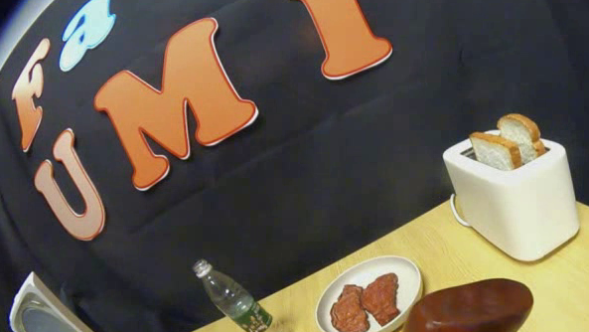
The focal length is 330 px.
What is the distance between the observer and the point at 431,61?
64.2 centimetres

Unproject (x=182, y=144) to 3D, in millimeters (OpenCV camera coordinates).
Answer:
(-270, -58, 716)

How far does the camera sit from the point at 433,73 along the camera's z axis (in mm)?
649

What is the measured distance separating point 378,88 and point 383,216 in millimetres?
339

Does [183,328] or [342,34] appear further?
[183,328]

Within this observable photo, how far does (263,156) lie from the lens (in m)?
0.715

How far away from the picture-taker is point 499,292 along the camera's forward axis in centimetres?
6.3

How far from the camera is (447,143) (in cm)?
68.7

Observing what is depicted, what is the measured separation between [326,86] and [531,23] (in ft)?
1.849

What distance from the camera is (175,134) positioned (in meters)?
0.711

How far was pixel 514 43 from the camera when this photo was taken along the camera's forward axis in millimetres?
601

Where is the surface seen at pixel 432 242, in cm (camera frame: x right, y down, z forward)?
(25.7, 16.6, 54.9)

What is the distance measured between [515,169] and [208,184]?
636 mm

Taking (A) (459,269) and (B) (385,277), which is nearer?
(A) (459,269)

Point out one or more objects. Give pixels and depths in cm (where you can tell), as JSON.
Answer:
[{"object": "toaster", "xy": [513, 196], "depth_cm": 30.7}, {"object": "water bottle", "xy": [233, 299]}]

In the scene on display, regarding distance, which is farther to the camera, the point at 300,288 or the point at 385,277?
the point at 300,288

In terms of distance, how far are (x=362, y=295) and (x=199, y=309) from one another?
1.960ft

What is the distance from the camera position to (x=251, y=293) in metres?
0.814
